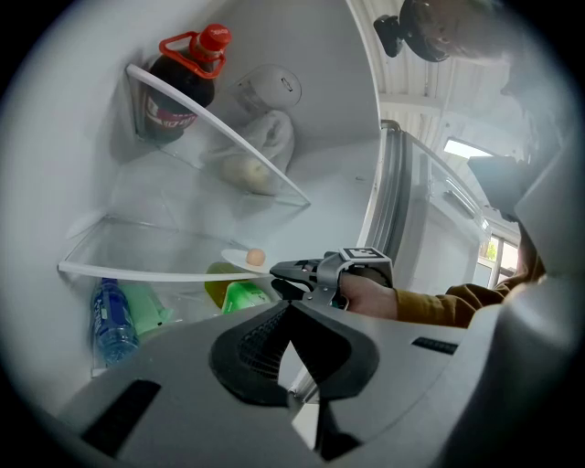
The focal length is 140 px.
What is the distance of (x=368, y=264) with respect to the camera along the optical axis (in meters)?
0.168

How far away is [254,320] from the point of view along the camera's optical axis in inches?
2.98

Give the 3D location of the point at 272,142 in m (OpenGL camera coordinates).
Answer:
(-0.047, 0.243, -0.324)

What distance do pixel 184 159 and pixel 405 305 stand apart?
0.549 metres

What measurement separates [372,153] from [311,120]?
183mm

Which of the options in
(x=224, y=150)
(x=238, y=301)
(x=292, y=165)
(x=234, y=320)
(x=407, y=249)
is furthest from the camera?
(x=292, y=165)

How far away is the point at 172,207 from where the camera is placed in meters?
0.316

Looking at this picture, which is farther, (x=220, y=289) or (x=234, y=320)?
(x=220, y=289)

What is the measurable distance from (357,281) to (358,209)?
7.83 inches

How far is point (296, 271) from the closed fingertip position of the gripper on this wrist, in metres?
0.096

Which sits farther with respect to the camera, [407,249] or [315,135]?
[315,135]

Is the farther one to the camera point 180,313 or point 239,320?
point 180,313

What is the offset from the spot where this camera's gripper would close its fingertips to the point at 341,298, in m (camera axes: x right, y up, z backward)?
(0.054, -0.026, -0.045)

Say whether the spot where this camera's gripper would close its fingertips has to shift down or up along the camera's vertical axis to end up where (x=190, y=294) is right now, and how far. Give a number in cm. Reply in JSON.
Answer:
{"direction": "down", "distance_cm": 14.0}

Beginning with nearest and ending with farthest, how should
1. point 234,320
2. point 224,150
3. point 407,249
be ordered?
1. point 234,320
2. point 407,249
3. point 224,150

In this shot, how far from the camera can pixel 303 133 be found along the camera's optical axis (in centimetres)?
36.1

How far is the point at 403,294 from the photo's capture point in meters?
0.126

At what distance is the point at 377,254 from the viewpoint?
0.601 ft

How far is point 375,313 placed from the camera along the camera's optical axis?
126 millimetres

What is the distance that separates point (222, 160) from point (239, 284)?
1.135ft

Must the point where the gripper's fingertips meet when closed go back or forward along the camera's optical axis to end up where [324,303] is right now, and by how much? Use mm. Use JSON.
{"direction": "forward", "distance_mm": 24}

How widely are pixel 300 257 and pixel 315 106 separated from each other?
1.245 feet

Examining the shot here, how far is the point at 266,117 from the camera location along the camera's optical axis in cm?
28.5

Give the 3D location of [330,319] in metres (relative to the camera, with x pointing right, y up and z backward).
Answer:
(0.024, -0.052, -0.075)

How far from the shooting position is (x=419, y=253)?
0.729 ft

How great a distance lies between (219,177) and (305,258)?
1.207 feet

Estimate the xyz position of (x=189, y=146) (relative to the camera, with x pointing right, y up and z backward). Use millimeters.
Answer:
(-286, 248, -300)
